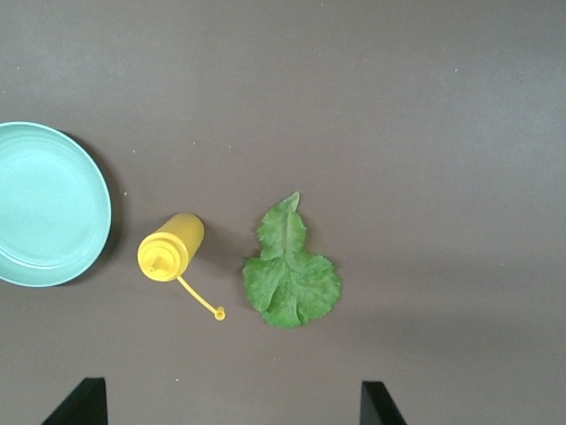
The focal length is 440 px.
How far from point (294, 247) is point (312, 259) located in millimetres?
28

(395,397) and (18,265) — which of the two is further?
(395,397)

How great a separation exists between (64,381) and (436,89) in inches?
23.90

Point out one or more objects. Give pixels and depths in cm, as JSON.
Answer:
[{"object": "plate", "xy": [28, 202], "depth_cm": 52.2}, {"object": "bottle", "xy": [172, 248], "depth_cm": 39.0}, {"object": "leaf", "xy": [290, 270], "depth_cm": 53.5}]

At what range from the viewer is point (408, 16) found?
19.91 inches

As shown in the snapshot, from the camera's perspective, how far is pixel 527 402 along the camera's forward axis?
58.3 centimetres

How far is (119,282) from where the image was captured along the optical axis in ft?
1.789

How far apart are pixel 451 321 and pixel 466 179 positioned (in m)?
0.182

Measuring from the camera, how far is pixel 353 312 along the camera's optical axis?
1.832ft

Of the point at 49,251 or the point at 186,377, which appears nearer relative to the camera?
the point at 49,251

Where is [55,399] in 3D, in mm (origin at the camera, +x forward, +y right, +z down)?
(569, -313, 257)

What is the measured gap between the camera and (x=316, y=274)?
0.536m

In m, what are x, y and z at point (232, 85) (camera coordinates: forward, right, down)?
(0.512, -0.059, -0.148)

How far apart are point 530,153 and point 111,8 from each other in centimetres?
52.0

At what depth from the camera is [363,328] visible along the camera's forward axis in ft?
1.845

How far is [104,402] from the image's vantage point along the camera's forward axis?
14.7 cm

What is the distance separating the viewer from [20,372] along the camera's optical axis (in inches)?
22.11
